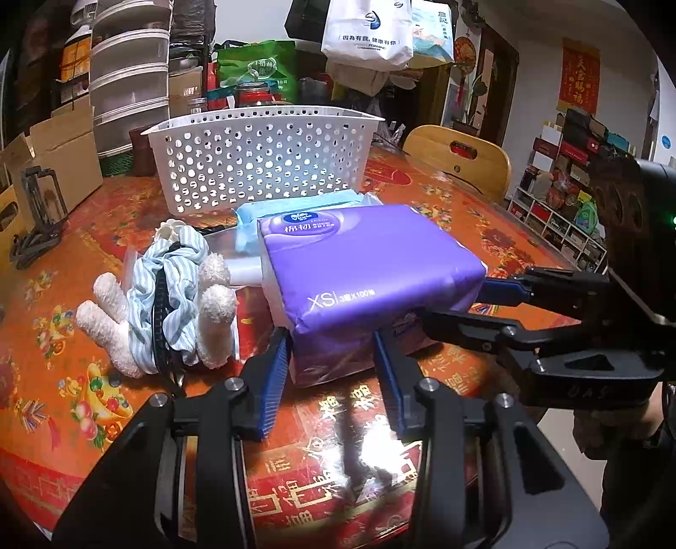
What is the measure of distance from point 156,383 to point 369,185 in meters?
0.409

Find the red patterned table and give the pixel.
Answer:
(68, 338)

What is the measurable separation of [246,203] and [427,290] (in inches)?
8.88

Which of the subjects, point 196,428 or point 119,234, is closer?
point 196,428

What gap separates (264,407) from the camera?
70 mm

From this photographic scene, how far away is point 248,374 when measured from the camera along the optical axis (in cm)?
8.2

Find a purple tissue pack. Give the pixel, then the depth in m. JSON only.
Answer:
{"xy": [363, 262], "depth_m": 0.129}

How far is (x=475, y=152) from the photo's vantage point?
0.691 metres

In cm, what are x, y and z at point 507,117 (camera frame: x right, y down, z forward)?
(212.4, -181.0, 221.2)

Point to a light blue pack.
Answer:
(296,207)

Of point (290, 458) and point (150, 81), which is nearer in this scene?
point (290, 458)

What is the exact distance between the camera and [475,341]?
0.105 m

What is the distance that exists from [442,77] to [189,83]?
1.953m

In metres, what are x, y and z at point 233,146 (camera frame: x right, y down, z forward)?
(-0.106, -0.130, 0.247)

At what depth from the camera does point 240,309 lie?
0.639ft

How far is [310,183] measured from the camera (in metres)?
0.317

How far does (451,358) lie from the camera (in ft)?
0.567

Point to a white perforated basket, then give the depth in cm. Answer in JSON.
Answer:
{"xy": [262, 161], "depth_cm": 27.1}

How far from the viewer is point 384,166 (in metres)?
0.540

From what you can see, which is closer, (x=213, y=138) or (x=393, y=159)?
(x=213, y=138)
